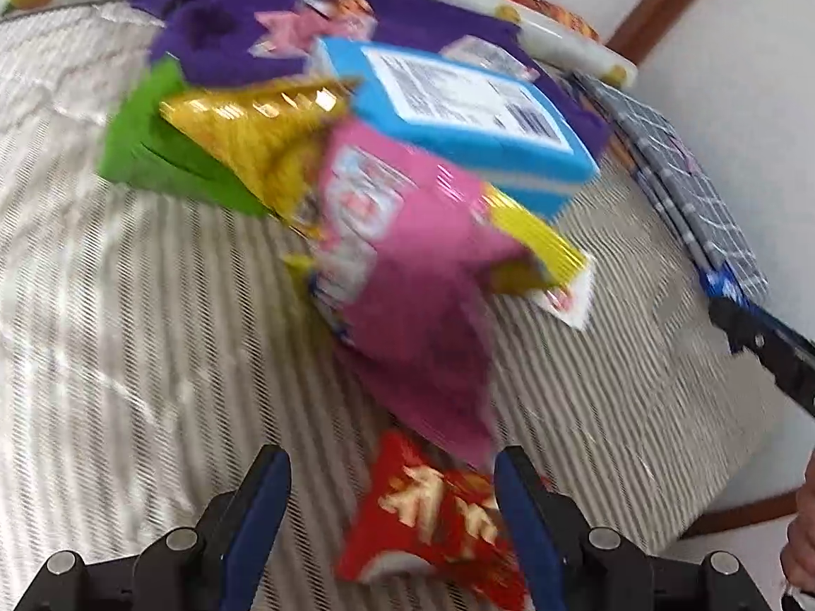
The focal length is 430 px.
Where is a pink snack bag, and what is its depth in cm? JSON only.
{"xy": [405, 249], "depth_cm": 12.3}
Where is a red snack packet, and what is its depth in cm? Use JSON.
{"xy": [425, 518], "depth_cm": 13.1}
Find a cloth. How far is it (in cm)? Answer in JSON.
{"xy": [209, 7], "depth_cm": 20.9}
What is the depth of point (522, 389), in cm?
19.7
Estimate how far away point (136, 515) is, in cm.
11.5
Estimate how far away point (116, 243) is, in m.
0.152
